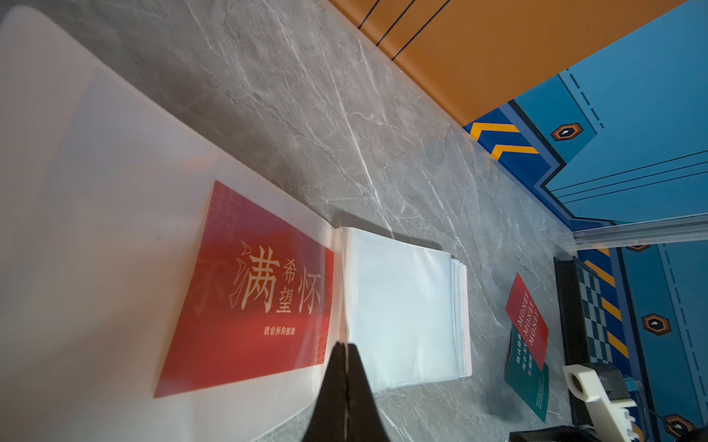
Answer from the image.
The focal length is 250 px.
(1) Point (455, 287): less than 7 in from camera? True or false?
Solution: False
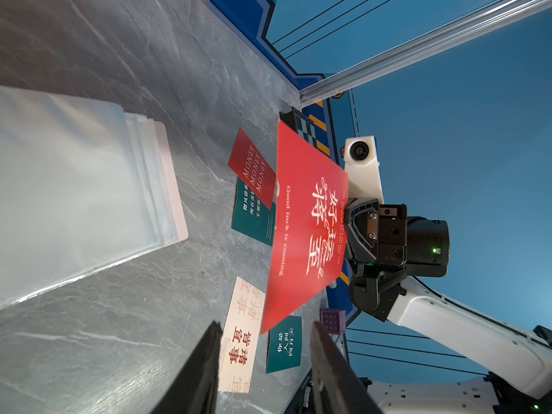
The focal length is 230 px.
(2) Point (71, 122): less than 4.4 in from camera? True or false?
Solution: False
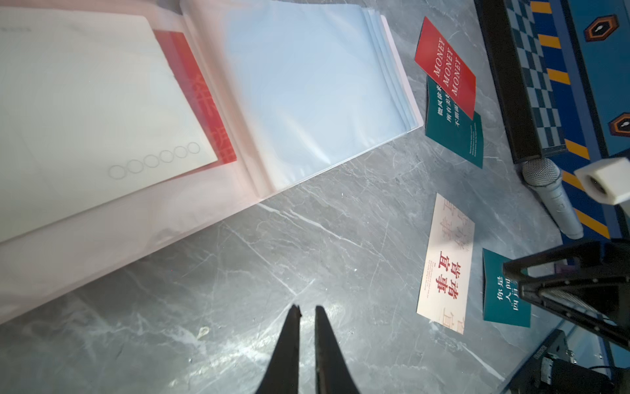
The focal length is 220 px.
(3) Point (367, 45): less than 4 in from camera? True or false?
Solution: False
